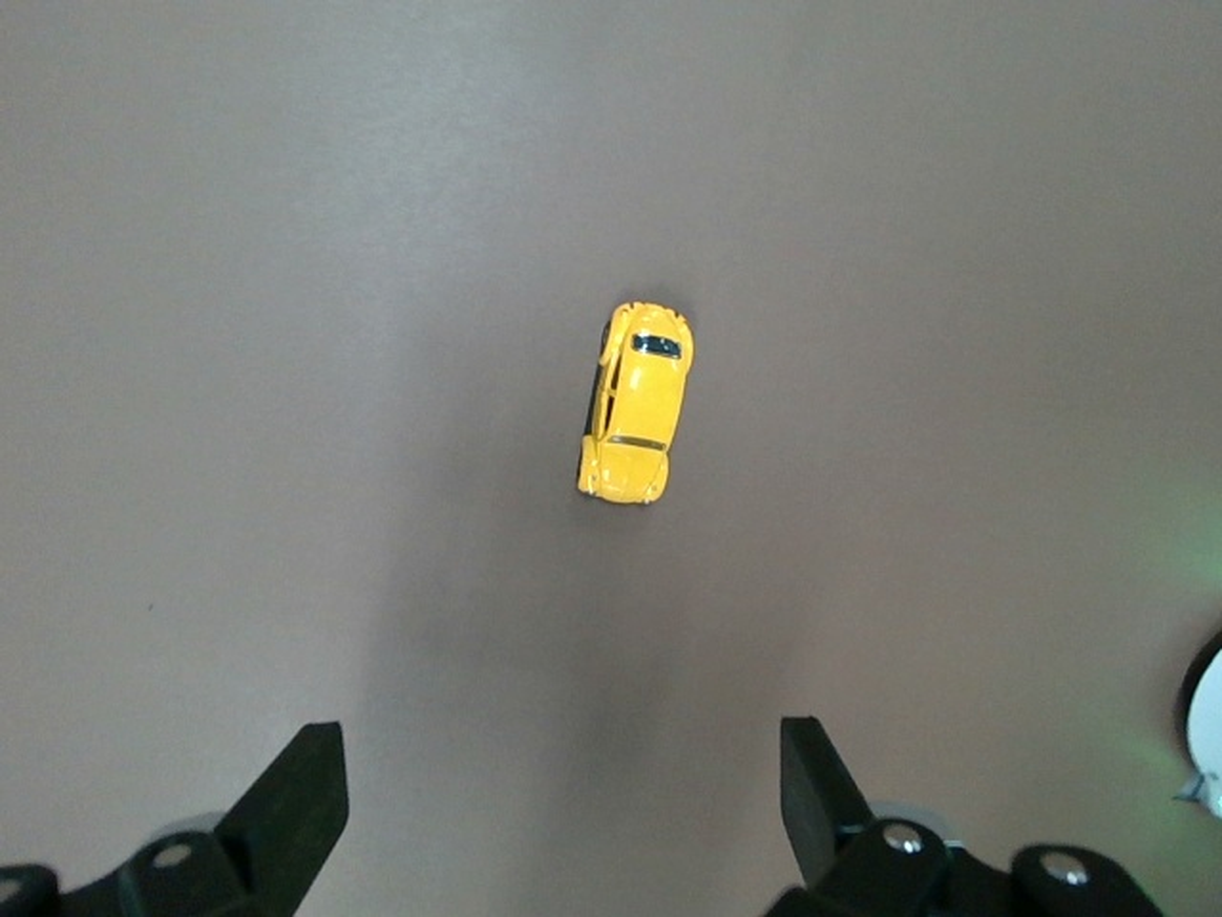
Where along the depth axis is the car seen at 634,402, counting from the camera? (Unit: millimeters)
376 mm.
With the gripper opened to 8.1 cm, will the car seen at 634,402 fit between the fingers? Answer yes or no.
Yes.
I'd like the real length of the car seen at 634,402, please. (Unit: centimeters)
10.6 cm.
